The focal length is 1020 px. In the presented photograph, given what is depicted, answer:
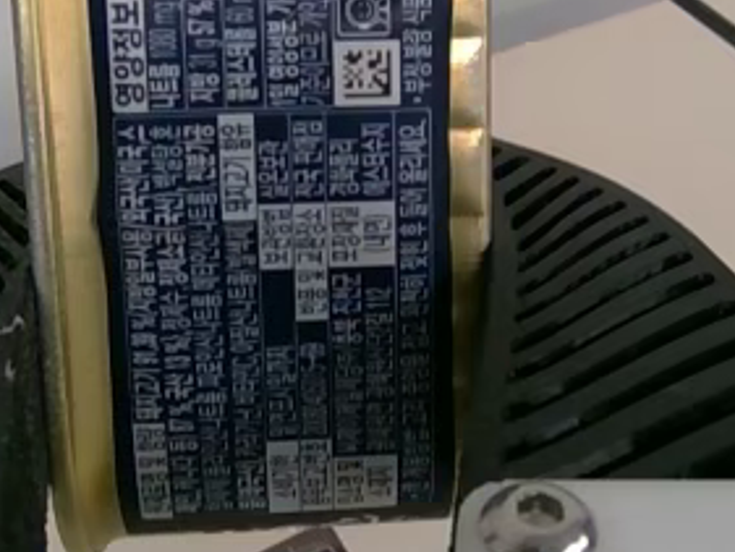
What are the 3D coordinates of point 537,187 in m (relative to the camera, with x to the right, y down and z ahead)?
(0.020, -0.010, 0.118)

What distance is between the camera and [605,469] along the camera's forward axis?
0.085 m

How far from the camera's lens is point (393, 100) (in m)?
0.102

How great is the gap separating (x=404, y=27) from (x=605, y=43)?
489 millimetres

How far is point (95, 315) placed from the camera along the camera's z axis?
0.343 feet

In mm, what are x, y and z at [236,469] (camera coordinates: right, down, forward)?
(-14, 20, 112)

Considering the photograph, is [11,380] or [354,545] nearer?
[11,380]

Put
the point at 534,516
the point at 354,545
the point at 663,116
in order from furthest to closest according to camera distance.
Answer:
the point at 663,116
the point at 354,545
the point at 534,516

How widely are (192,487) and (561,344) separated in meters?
0.043

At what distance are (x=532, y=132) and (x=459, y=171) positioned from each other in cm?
41.9

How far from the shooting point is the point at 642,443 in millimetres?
88

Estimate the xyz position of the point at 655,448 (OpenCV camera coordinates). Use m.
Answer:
(0.024, 0.014, 0.088)

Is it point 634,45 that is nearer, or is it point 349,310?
point 349,310

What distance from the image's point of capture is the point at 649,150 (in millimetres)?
507

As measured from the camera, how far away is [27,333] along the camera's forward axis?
0.102 metres

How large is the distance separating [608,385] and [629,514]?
2.1cm

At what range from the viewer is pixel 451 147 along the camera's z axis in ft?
0.341

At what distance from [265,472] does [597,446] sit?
0.040 m

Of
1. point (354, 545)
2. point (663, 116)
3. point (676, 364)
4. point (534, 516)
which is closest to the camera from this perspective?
point (534, 516)

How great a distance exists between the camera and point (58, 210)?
10.1 centimetres

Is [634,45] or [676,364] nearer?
[676,364]

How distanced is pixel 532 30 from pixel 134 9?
0.538 metres

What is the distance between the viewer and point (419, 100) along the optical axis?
0.335ft
